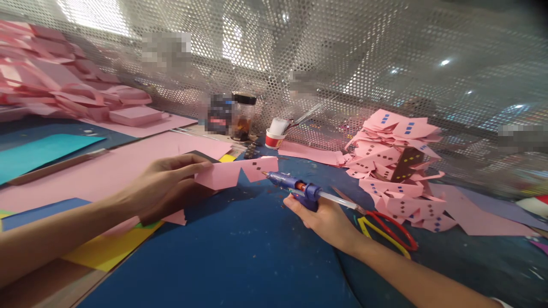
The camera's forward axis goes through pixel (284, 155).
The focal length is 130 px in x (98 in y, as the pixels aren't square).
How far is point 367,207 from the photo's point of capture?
331mm

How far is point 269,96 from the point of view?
0.43 meters

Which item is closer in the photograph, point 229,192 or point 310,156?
point 229,192

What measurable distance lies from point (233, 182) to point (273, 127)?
249 mm

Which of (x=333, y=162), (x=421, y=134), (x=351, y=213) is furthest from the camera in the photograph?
(x=333, y=162)

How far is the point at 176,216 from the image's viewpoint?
8.25 inches

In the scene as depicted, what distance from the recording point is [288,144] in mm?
523

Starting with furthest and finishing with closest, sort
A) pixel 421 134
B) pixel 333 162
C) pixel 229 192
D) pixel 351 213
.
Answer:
pixel 333 162
pixel 421 134
pixel 351 213
pixel 229 192

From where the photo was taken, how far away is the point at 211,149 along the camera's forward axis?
0.39m

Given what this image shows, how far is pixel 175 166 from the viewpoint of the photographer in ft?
0.71

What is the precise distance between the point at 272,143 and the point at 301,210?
0.31 meters

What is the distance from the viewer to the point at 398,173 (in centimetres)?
33.6

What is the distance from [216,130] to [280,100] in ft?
0.88

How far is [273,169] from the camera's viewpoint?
275 millimetres

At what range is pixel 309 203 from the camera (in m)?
0.21

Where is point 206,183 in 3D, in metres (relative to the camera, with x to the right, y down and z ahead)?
(-0.134, 0.065, 0.231)

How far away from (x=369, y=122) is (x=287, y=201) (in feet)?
1.23

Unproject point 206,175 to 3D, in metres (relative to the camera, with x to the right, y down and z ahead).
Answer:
(-0.136, 0.047, 0.233)

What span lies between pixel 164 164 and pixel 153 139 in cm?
27.3

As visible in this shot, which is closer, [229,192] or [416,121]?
[229,192]

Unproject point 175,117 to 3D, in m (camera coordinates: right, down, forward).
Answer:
(-0.419, -0.189, 0.517)

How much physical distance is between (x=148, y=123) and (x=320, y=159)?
0.60 metres
